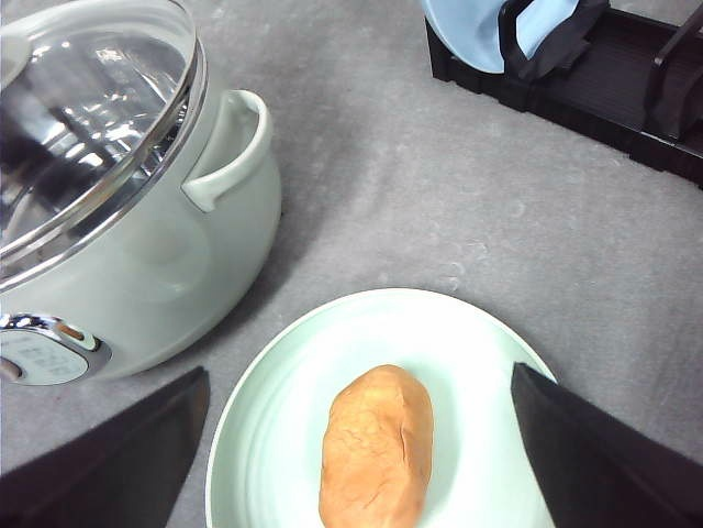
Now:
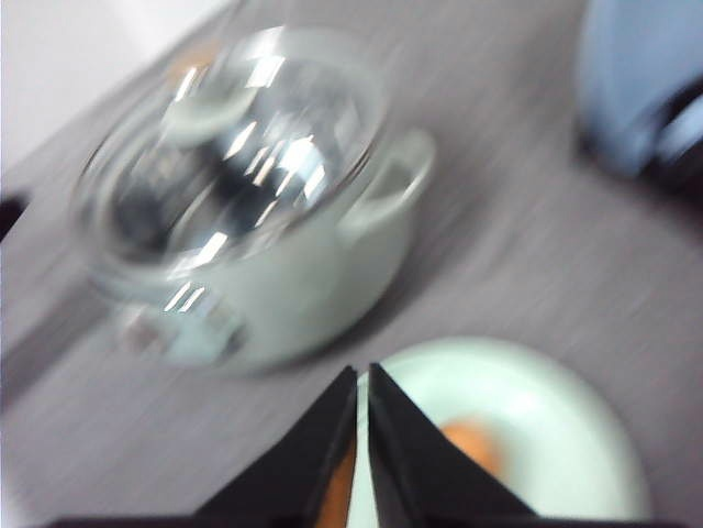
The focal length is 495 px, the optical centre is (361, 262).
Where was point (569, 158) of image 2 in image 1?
[428, 77]
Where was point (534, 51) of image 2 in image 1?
out of view
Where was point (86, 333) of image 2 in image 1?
out of view
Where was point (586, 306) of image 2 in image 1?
[469, 229]
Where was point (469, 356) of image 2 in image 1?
[364, 309]
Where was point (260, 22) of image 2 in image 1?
out of view
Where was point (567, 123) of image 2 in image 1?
[420, 40]
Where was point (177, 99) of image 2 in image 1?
out of view
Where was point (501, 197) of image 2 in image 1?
[368, 131]
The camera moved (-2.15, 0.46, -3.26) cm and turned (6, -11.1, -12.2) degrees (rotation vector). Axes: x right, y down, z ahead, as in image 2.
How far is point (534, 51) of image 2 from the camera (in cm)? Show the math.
In image 1: out of view, so can't triangulate
Estimated depth ≈ 60.4 cm
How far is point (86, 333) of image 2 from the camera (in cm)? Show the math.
In image 1: out of view, so can't triangulate
Estimated depth ≈ 47.8 cm
